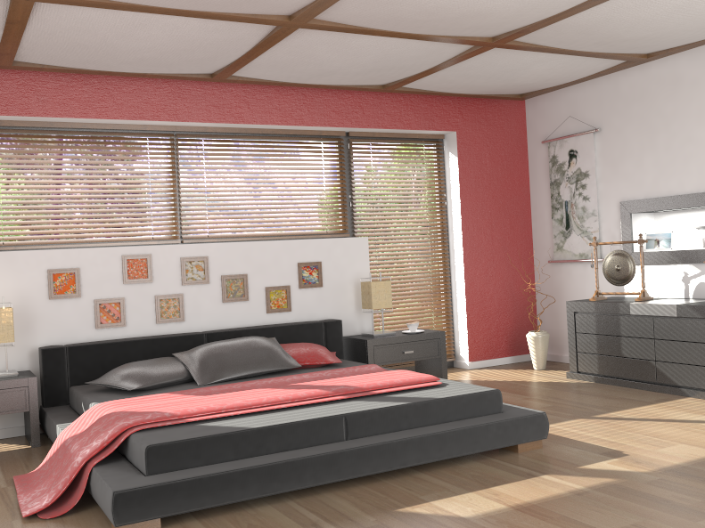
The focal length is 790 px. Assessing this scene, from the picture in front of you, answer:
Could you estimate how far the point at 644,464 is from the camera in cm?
367

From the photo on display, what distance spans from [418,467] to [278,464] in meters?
0.81

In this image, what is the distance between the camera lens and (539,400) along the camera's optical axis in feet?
17.6

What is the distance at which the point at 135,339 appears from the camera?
534 cm

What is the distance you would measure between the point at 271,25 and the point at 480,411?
7.88 ft

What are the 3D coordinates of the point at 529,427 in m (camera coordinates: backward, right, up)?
(-4.00, 0.90, -0.83)

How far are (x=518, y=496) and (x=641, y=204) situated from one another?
3.54 meters

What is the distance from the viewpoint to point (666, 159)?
593cm

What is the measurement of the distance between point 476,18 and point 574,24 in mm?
717

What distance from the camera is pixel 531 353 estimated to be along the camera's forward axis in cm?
668

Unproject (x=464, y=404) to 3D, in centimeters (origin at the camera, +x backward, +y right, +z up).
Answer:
(-401, 57, -71)

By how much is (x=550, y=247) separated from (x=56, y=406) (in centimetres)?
433

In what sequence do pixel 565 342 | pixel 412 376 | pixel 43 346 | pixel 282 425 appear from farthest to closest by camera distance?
1. pixel 565 342
2. pixel 43 346
3. pixel 412 376
4. pixel 282 425

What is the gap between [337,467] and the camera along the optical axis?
3496 millimetres

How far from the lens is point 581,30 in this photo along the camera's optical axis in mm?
4785

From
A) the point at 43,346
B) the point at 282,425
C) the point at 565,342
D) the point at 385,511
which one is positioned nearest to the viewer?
the point at 385,511

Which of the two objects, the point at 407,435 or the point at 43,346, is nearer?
the point at 407,435

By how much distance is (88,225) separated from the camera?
5.66 meters

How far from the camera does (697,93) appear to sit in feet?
18.6

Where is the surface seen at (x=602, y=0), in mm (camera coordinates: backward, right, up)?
(-4262, 1362, 1435)

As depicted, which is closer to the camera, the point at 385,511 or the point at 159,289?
the point at 385,511

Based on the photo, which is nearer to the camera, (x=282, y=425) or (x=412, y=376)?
(x=282, y=425)

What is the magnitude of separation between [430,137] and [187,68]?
251 centimetres
